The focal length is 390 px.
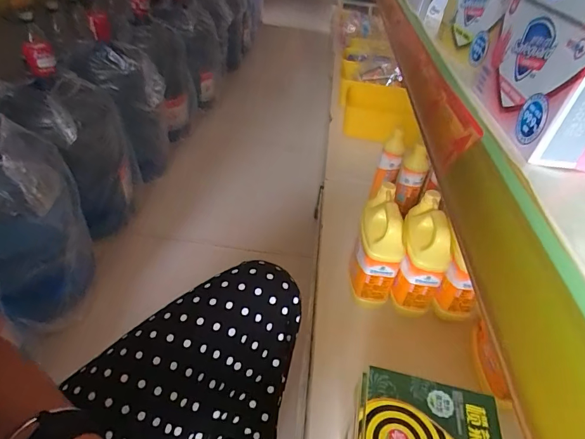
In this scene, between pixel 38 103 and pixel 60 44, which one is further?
pixel 60 44

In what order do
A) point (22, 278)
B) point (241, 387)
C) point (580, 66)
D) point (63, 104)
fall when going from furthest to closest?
point (63, 104) > point (22, 278) > point (241, 387) > point (580, 66)

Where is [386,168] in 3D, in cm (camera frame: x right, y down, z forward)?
(22.4, -12.2, 93.9)

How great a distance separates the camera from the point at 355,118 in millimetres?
1440

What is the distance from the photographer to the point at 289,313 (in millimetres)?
452

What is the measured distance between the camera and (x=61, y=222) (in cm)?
78.6

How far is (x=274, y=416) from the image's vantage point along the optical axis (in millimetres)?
432

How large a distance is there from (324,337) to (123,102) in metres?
0.878

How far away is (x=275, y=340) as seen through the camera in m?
0.441

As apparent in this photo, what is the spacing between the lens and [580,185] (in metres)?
0.204

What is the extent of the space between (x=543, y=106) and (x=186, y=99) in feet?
5.032

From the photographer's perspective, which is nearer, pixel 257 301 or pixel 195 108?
pixel 257 301

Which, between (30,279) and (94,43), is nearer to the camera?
(30,279)

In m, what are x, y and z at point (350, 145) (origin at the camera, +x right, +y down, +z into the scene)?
(0.210, -0.267, 1.415)

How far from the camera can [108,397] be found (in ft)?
1.259

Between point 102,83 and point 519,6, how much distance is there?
1131 mm

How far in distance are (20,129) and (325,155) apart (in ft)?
3.500

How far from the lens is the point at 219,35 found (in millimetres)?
1978

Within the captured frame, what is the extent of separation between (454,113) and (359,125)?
125.5 cm

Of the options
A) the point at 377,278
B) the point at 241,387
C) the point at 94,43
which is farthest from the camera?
the point at 94,43

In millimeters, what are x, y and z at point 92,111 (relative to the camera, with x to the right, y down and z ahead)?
(-470, -252, 909)

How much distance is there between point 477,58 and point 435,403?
34.0 centimetres

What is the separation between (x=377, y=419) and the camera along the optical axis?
1.316 ft
